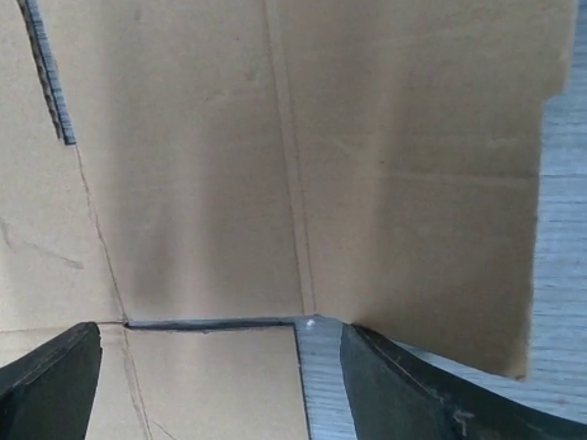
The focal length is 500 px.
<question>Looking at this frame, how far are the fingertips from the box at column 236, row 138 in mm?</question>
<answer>56</answer>
